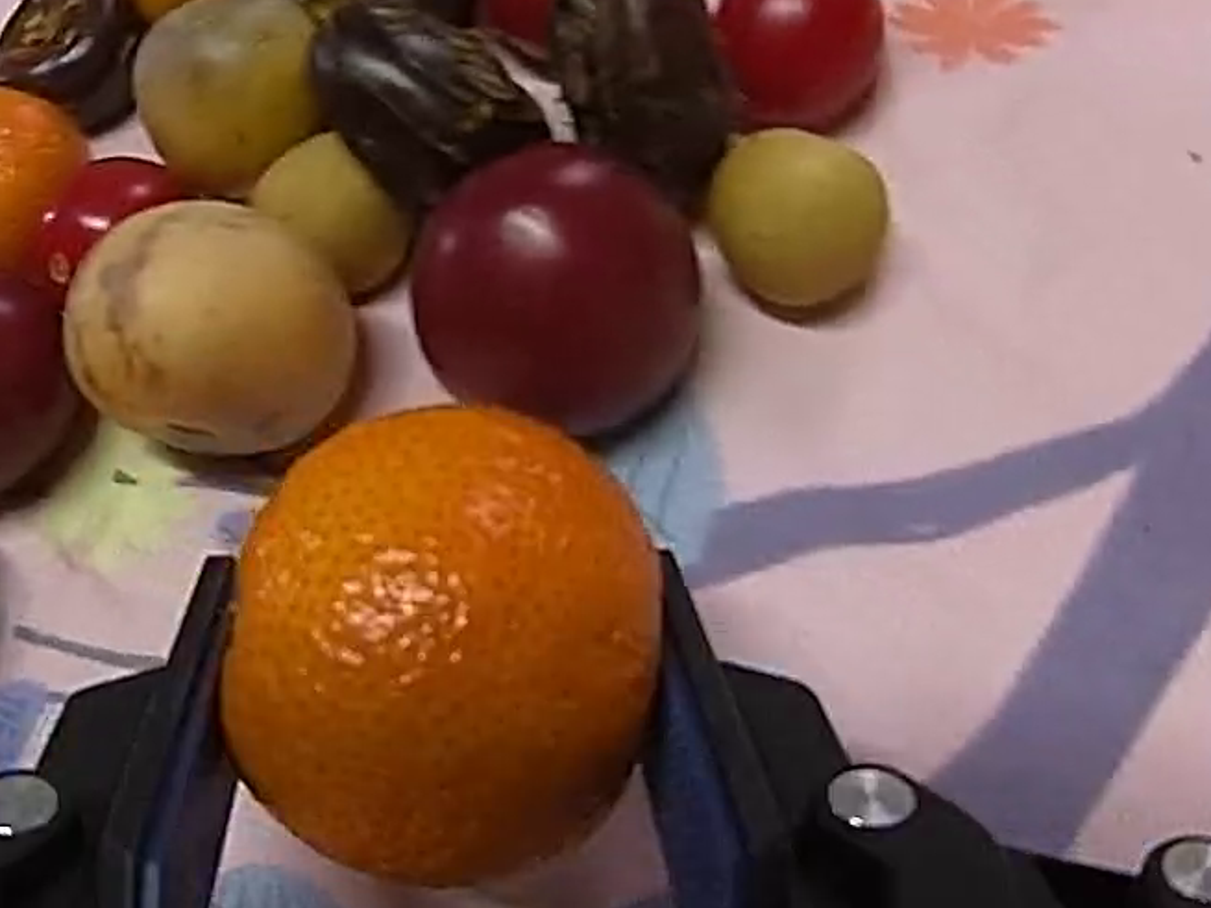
Query: In a depth map where nearer surfaces are rendered brighter, which of the red tomato seen at x=795, y=13 or the orange seen at x=437, y=690 would appear brighter?
Result: the orange
Query: Would it be accurate to say the orange seen at x=437, y=690 is farther from the camera than the red tomato seen at x=795, y=13?
Result: no
Query: If the orange seen at x=437, y=690 were nudged slightly to the left from the camera's view, would the orange seen at x=437, y=690 and the red tomato seen at x=795, y=13 end up closer together or further apart?
Result: further apart
Query: If the red tomato seen at x=795, y=13 were slid sideways to the nearer side edge of the photo, which edge would it reach, left or right?
Result: right
